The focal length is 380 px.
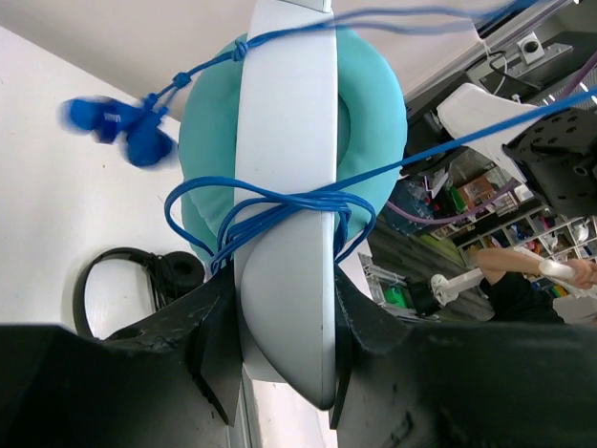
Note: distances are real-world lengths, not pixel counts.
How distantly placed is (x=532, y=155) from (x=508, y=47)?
0.643 m

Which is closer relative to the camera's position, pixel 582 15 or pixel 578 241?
pixel 582 15

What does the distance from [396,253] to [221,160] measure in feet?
12.429

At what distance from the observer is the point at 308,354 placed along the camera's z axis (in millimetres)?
97

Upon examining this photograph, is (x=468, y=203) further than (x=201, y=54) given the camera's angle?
Yes

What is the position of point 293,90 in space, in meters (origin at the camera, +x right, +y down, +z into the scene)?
(-0.001, -0.039, 0.109)

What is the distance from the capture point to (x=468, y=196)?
4513 mm

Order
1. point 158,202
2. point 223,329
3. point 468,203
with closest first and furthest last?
point 223,329 → point 158,202 → point 468,203

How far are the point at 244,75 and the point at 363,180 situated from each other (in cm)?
4.9

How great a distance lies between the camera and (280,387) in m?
0.619

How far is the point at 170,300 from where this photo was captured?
1.694ft

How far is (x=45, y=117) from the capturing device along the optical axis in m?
0.534

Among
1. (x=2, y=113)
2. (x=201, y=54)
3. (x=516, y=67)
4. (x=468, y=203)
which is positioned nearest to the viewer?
(x=2, y=113)

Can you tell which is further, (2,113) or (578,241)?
(578,241)

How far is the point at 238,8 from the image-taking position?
2.134 ft

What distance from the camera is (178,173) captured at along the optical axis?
0.695m

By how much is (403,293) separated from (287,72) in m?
1.168

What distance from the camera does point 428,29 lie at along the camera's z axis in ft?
2.468

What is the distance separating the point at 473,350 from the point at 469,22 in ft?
2.971

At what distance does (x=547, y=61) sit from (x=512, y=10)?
0.129m

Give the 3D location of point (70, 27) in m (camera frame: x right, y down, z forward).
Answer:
(-0.381, -0.328, 0.621)

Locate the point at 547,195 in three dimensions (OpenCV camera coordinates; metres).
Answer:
(0.210, -0.024, 0.312)

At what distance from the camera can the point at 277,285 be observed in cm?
10.4
